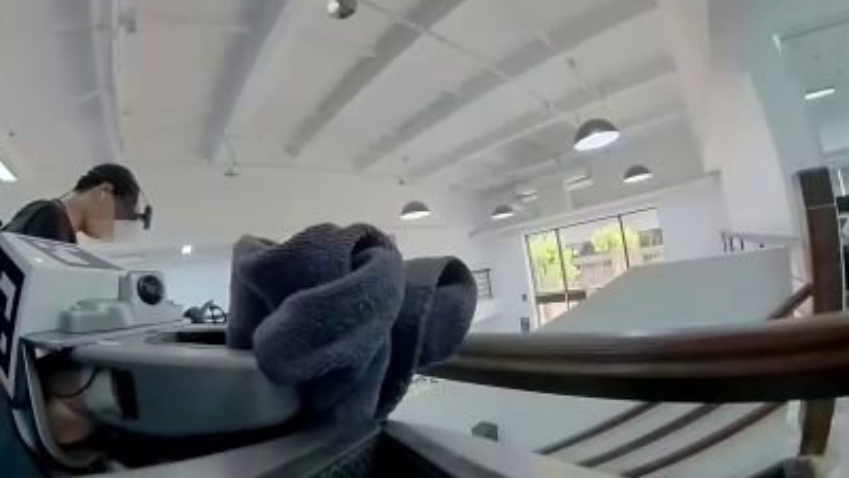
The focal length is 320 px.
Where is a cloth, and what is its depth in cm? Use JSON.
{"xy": [339, 320], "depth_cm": 9.8}
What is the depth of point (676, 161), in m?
4.344
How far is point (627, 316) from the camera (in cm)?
145.0
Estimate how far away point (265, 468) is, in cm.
7.4
